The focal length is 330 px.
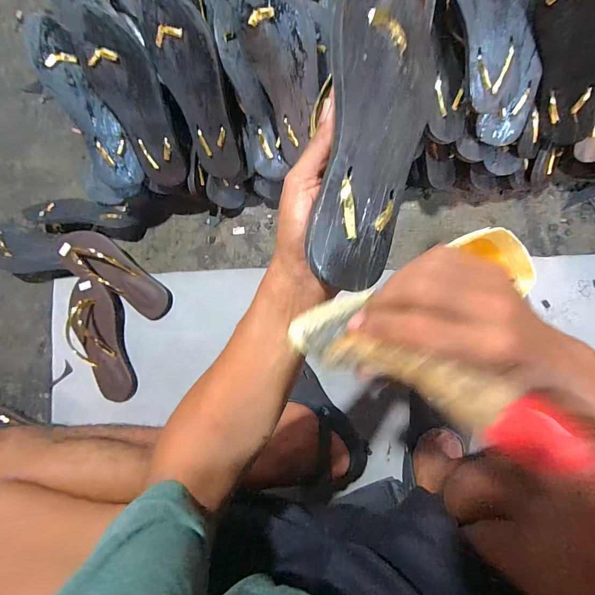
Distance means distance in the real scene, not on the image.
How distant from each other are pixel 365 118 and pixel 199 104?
0.390 meters

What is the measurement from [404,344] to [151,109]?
0.559 metres

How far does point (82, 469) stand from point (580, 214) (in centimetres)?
78.6

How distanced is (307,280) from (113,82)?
48.5cm

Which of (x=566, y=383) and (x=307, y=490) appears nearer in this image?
(x=566, y=383)

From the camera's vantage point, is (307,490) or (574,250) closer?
(307,490)

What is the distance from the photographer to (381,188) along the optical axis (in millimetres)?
241

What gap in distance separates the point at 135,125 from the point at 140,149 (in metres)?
0.037

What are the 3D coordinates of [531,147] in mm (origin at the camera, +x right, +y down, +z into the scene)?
(358, -229, 464)

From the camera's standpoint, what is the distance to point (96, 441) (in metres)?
0.407

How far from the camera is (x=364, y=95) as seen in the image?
23.0cm

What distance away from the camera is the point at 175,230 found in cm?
70.6

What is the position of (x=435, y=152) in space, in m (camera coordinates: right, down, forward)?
(0.230, -0.239, 0.520)

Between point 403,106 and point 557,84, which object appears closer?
point 403,106

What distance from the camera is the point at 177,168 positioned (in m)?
0.592

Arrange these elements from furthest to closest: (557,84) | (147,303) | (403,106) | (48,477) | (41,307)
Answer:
(41,307), (147,303), (557,84), (48,477), (403,106)

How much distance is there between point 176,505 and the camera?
26.2 cm

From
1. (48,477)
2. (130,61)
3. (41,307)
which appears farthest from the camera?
(41,307)

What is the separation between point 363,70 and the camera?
226 millimetres

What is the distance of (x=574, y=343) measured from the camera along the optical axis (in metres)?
0.200

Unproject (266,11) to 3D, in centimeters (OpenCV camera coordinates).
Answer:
(-3.5, -36.4, 42.3)

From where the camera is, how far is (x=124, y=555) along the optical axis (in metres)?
0.228

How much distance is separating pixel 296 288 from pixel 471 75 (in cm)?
38.1
